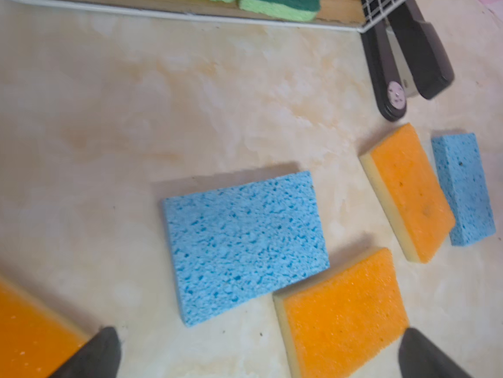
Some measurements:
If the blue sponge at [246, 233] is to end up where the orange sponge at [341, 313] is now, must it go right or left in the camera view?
right

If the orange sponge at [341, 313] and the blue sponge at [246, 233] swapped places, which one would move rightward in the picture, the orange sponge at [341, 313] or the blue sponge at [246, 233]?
the blue sponge

